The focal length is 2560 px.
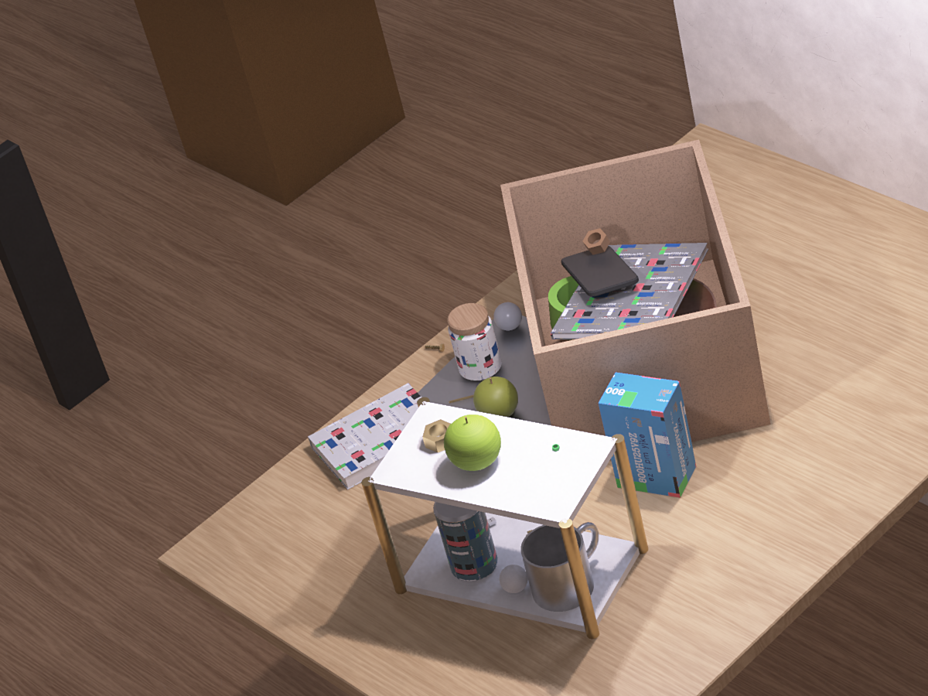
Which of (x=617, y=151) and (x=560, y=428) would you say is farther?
(x=617, y=151)

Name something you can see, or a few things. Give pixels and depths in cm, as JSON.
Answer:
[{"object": "book", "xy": [639, 299], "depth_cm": 361.1}]

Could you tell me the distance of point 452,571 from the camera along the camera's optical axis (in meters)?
3.48

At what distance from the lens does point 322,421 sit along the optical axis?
484.6 centimetres

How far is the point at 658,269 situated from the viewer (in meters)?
3.67

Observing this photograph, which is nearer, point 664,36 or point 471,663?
point 471,663

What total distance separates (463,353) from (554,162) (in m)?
1.62

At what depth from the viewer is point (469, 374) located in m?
3.79

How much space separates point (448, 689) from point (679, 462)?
457 mm

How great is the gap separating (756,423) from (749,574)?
0.932 feet

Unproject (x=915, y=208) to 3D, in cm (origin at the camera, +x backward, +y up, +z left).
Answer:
(-390.5, 21.3, -68.8)

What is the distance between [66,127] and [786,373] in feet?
8.47

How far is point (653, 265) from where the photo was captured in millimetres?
3686

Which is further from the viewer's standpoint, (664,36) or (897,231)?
(664,36)

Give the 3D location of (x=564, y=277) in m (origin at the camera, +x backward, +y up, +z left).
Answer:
(-3.895, 0.108, -0.152)

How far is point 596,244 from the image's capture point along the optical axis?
3.71m

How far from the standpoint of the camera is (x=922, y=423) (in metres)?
3.55

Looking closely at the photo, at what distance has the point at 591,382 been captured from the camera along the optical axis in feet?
11.55
